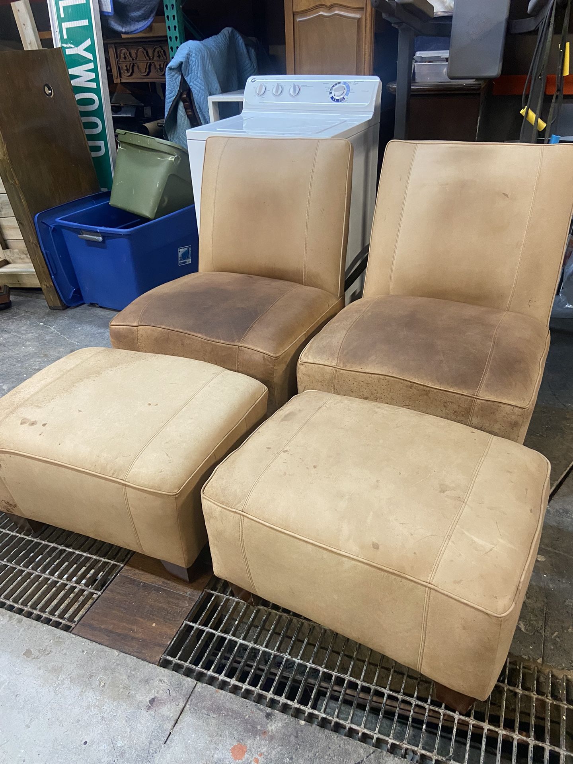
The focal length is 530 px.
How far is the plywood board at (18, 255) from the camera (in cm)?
291.8
